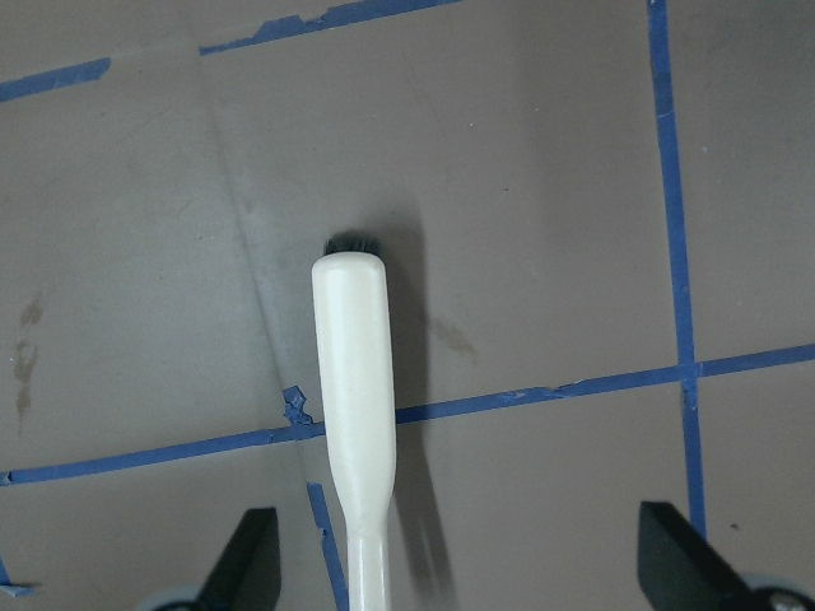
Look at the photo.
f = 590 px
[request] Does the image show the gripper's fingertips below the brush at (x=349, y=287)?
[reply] Yes.
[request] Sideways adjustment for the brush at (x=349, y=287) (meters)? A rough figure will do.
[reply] That's 0.04 m to the left.
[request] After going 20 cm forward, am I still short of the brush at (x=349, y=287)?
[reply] No
